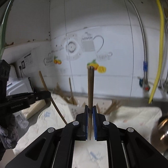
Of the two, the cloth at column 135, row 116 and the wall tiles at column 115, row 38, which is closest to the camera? The wall tiles is in front.
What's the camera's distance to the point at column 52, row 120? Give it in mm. Approximately 432 mm.
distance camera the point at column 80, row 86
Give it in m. Roughly 0.476 m.
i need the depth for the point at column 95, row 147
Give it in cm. I'd estimate 25.5 cm.
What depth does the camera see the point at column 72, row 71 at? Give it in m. Estimated at 0.456 m.
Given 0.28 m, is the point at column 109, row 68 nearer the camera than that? No.
